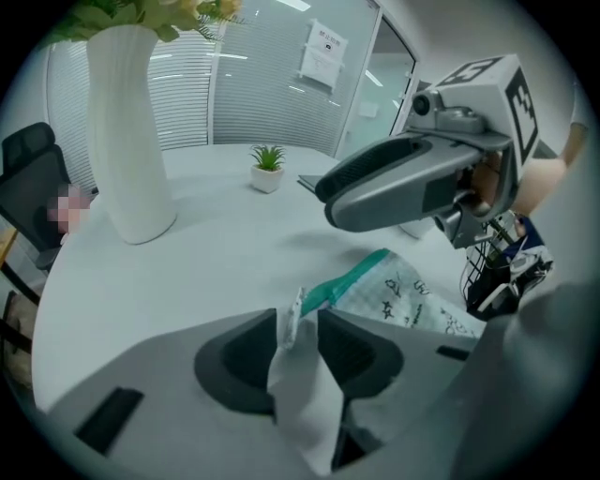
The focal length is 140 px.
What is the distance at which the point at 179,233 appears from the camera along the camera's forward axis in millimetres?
151

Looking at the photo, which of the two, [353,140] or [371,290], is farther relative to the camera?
[353,140]

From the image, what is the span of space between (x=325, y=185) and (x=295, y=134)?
1.13 metres

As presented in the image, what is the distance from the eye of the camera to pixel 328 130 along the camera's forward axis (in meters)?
1.03

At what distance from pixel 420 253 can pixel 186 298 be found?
1.222 feet

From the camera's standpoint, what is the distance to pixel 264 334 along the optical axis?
7.6 cm

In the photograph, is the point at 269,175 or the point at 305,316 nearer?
the point at 305,316

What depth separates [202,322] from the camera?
0.09m

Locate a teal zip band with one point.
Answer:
[352, 279]

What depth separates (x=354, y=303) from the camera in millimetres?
112

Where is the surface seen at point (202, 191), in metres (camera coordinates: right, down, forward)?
(-0.182, -0.093, 0.231)

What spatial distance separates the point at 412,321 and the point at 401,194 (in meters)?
0.13

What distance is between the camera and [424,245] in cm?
26.2

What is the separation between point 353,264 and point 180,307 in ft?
0.64

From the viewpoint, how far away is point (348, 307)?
0.12 meters

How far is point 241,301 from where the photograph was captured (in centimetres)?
11.6

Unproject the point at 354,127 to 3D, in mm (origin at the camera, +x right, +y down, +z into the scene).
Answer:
(785, -1573, 1587)
